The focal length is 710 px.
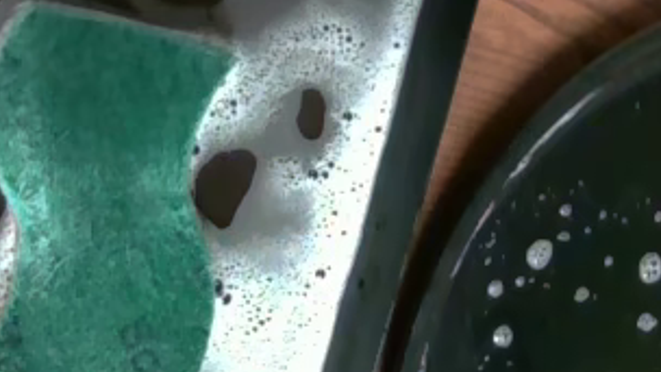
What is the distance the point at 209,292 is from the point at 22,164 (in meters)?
0.07

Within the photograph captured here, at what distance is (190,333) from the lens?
22.1 cm

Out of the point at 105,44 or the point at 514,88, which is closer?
the point at 105,44

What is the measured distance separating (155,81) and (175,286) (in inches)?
2.53

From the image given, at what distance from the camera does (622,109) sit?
0.29m

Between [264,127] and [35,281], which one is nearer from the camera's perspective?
[35,281]

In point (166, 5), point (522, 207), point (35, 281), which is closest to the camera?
point (35, 281)

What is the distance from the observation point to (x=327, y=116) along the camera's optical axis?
253 millimetres

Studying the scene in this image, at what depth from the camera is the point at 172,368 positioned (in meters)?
0.22

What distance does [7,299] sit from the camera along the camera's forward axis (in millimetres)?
205

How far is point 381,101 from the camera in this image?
0.26m

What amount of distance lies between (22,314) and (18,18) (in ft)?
0.29

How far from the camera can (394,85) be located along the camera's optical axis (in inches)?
10.21

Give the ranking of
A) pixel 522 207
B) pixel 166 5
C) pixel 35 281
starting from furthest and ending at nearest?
pixel 522 207 → pixel 166 5 → pixel 35 281

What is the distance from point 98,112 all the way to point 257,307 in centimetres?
8.7

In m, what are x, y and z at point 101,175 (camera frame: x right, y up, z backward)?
(-0.070, 0.003, -0.211)

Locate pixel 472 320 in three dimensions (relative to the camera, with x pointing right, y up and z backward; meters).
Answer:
(0.054, -0.052, -0.277)

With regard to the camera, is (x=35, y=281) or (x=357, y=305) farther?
(x=357, y=305)

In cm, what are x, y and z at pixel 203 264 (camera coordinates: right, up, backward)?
(-4.1, -2.5, -22.5)

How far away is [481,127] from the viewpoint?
0.920 ft

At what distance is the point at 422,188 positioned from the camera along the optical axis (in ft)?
0.81

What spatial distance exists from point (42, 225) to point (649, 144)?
235 mm

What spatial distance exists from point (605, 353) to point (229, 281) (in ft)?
0.53
